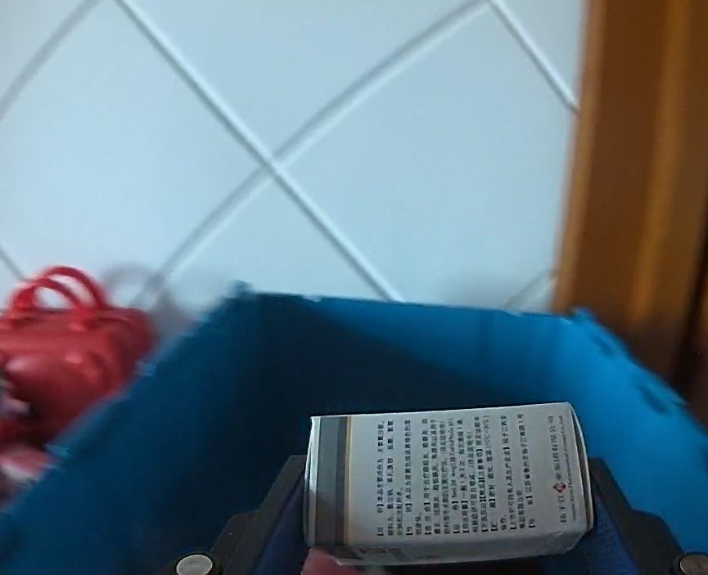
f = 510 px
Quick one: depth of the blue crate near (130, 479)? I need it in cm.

27.9

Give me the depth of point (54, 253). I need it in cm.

71.8

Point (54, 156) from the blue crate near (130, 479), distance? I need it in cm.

61.8

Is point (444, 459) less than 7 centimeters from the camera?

No

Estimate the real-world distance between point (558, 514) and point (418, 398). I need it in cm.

49.5

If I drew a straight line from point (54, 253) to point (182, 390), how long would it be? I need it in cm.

51.5

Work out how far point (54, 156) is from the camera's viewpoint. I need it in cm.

68.2

